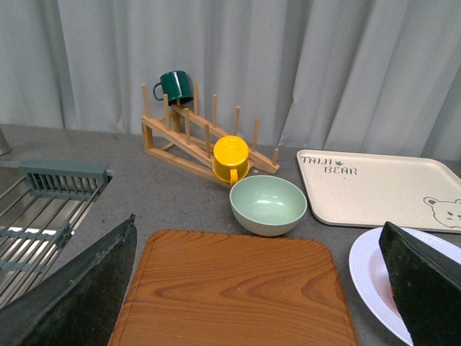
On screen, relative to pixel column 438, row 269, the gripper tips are higher.
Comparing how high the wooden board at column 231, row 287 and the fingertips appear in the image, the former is lower.
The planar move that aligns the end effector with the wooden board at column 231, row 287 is 0.8 cm left and 27.5 cm down.
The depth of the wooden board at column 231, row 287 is 41.0 cm.
